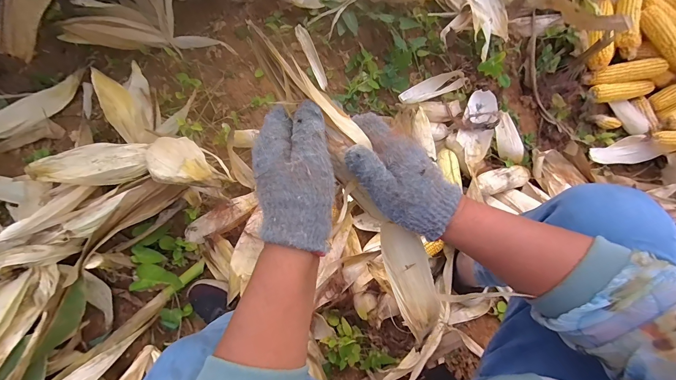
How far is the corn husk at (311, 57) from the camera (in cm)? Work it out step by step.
Endpoints: (297, 24), (326, 87)
Real size ≈ 18.1 cm
Size in pixels = √((326 - 297)² + (87 - 24)²) = 69 px
Focal length ≈ 300 px
Distance from the camera = focal length × real size / size in pixels = 300 × 18.1 / 69 = 78.7 cm
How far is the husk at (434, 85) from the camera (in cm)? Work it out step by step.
Endpoints: (399, 99), (464, 75)
Real size ≈ 17.9 cm
Size in pixels = √((464 - 399)² + (99 - 75)²) = 69 px
Distance from the camera = focal length × real size / size in pixels = 300 × 17.9 / 69 = 77.8 cm
